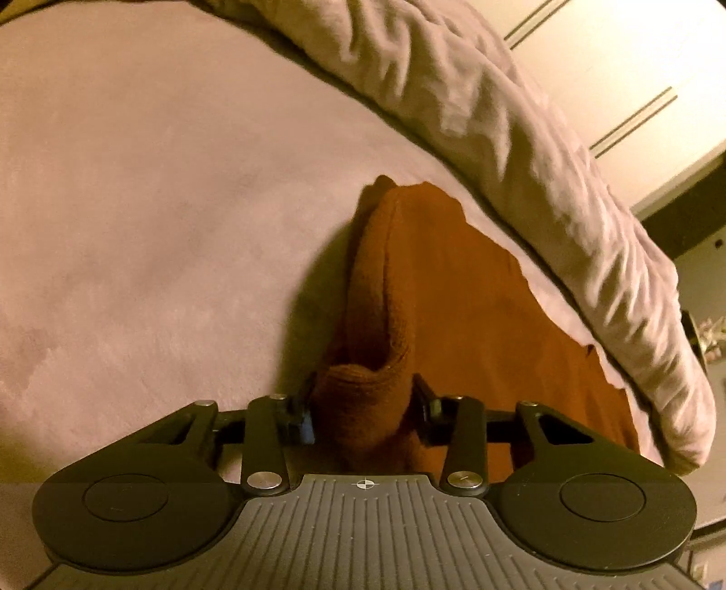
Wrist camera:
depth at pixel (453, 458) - 69 mm
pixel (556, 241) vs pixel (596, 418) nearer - pixel (596, 418)
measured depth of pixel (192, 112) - 186 mm
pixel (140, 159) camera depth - 150 mm
